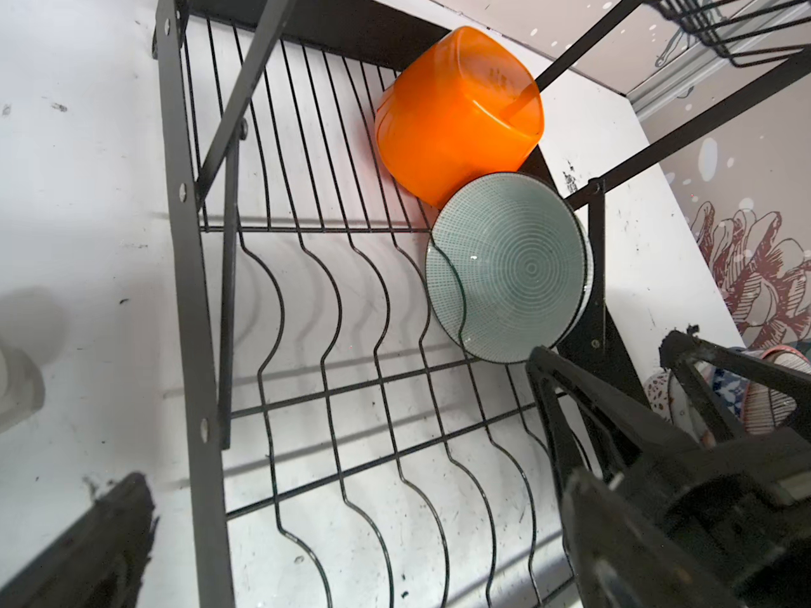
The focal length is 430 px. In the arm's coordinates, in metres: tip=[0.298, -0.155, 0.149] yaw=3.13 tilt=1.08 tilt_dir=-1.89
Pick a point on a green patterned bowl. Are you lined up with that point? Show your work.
Green patterned bowl: at (508, 250)
Spot straight below the gripper: (203, 505)
Offset right in the picture: about 0.168 m
Offset up in the picture: about 0.144 m
Picture right, in the arm's axes = (cos(yaw), sin(yaw)) = (cos(3.13), sin(3.13)) = (-1.000, 0.012)
Picture up, in the arm's axes = (-sin(yaw), cos(yaw)) = (-0.012, -1.000)
Move = offset right * picture right + offset up * picture up = 0.168 * (-1.000, 0.012) + 0.144 * (-0.012, -1.000) = (-0.170, -0.142) m
New position = tip + move = (0.298, -0.155) + (-0.170, -0.142) = (0.128, -0.297) m
Distance to move = sqrt((-0.170)^2 + (-0.142)^2) = 0.222 m
Lined up (within 0.02 m)? 0.222 >= 0.02, so no
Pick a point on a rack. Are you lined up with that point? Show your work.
Rack: at (428, 483)
Spot straight below the gripper: (203, 505)
Offset right in the picture: about 0.125 m
Offset up in the picture: about 0.011 m
Picture right, in the arm's axes = (cos(yaw), sin(yaw)) = (cos(3.13), sin(3.13)) = (-1.000, 0.012)
Picture up, in the arm's axes = (-sin(yaw), cos(yaw)) = (-0.012, -1.000)
Move = offset right * picture right + offset up * picture up = 0.125 * (-1.000, 0.012) + 0.011 * (-0.012, -1.000) = (-0.125, -0.009) m
New position = tip + move = (0.298, -0.155) + (-0.125, -0.009) = (0.173, -0.164) m
Distance to move = sqrt((-0.125)^2 + (-0.009)^2) = 0.125 m
Lined up (within 0.02 m)? 0.125 >= 0.02, so no
